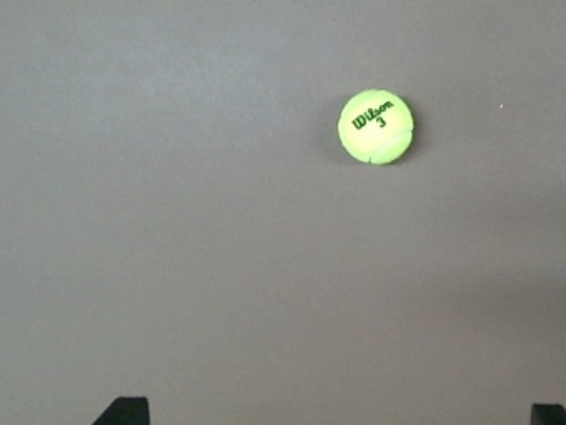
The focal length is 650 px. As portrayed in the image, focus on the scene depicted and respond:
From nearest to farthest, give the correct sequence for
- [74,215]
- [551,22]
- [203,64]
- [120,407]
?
1. [120,407]
2. [551,22]
3. [203,64]
4. [74,215]

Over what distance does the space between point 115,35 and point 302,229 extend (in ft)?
0.877

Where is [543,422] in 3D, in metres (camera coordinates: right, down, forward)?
(0.058, 0.047, 0.138)

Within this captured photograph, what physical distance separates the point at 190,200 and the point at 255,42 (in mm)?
172

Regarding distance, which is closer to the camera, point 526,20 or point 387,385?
point 526,20

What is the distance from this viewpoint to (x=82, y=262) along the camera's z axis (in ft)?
2.320

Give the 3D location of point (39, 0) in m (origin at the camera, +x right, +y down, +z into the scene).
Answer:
(-0.240, -0.212, 0.679)

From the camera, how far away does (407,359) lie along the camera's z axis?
653 mm

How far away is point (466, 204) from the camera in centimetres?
62.1

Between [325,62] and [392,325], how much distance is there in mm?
272

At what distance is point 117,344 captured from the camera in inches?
28.04

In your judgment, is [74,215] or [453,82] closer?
[453,82]

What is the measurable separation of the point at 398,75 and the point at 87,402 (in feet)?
1.555

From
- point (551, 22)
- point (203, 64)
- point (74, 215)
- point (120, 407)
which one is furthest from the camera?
point (74, 215)

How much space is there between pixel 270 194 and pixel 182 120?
115 mm

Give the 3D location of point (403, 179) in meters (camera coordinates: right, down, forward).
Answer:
(0.120, -0.033, 0.631)

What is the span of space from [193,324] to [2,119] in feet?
0.939

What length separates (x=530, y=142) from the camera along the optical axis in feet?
1.973

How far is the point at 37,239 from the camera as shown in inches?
28.08

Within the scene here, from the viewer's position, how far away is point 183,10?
652mm

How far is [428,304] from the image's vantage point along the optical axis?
2.105 feet

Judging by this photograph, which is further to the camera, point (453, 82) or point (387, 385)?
point (387, 385)

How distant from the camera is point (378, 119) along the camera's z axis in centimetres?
56.8
